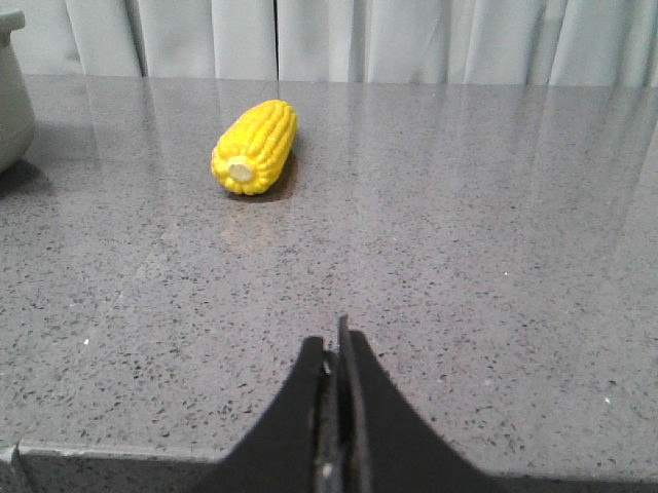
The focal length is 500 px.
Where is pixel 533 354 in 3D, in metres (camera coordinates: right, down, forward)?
(0.093, 0.054, 0.229)

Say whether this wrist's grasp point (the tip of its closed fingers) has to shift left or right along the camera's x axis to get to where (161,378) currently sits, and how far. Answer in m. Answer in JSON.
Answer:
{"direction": "left", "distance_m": 0.072}

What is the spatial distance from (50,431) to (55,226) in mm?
178

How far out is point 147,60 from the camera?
28.83 inches

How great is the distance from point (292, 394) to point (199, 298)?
0.187 m

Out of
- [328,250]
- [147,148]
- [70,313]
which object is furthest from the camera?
[147,148]

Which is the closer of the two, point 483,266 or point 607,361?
point 607,361

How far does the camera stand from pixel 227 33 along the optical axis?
710 millimetres

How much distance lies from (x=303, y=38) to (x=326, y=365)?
0.685 m

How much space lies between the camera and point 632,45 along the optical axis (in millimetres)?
701

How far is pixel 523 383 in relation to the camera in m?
0.213

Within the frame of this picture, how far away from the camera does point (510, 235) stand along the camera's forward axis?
0.328 meters

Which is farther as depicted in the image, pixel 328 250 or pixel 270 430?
pixel 328 250

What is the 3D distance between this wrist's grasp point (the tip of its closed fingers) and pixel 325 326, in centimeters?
12.9

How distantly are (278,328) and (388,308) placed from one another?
0.057 meters

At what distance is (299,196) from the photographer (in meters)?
0.380

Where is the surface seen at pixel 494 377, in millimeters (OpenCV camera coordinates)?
(71, 61, 216)

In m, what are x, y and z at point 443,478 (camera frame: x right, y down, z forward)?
(0.015, 0.030, 0.063)

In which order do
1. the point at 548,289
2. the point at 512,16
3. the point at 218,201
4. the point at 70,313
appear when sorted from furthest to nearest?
the point at 512,16, the point at 218,201, the point at 548,289, the point at 70,313

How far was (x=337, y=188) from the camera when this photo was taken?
394 millimetres

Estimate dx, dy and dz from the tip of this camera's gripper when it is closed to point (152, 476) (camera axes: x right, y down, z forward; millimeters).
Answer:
(-65, 55, 67)

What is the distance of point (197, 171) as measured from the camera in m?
0.423

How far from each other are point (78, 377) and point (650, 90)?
2.576 feet

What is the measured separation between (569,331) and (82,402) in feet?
0.714

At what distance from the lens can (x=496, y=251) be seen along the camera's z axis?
31.0cm

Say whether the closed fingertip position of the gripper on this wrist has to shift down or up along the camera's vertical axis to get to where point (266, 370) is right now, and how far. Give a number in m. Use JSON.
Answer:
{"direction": "down", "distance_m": 0.027}
